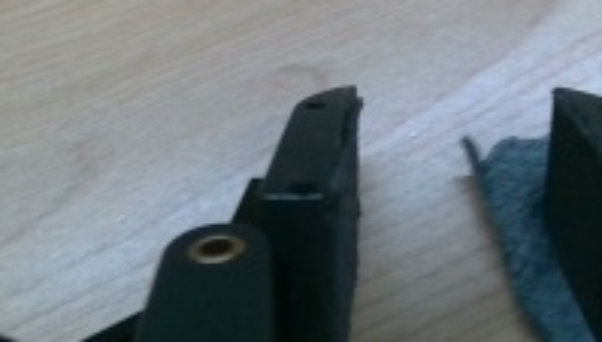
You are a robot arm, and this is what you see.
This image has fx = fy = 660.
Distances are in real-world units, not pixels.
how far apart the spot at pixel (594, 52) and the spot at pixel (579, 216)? 5.0 centimetres
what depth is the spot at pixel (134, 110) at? 12.4 centimetres
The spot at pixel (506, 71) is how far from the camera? 11.8 centimetres
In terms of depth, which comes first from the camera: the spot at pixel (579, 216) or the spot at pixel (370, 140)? the spot at pixel (579, 216)
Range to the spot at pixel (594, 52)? 11.7 centimetres
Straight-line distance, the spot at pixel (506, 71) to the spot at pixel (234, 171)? 5.3 centimetres
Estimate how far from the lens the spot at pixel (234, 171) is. 11.7 centimetres
